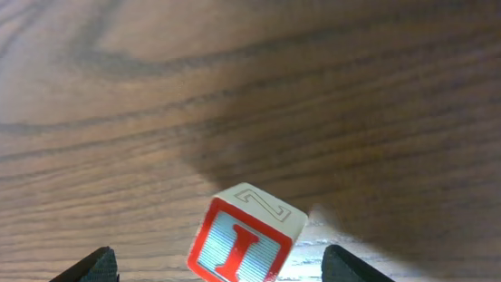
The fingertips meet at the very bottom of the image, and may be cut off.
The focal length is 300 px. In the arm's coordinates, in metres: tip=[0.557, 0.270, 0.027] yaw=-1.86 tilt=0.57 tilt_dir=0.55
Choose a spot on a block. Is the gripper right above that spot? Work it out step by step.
Block: at (251, 227)
Going straight down, the gripper lands at: (215, 269)
Error right in the image ≈ 0.012 m
Error up in the image ≈ 0.016 m
Image right, in the arm's axes = (cos(yaw), sin(yaw)) = (cos(-1.86), sin(-1.86)) = (-0.285, -0.958)
Image up, in the arm's axes = (-sin(yaw), cos(yaw)) = (0.958, -0.285)
Move = error right × image right + error up × image up = 0.012 × (-0.285, -0.958) + 0.016 × (0.958, -0.285) = (0.012, -0.016) m
Goal = tip + move = (0.557, 0.270) + (0.012, -0.016) = (0.569, 0.254) m
Length of the move = √(0.012² + (-0.016)²) = 0.02000 m
Lined up (within 0.02 m)? 0.02000 ≥ 0.02, so no
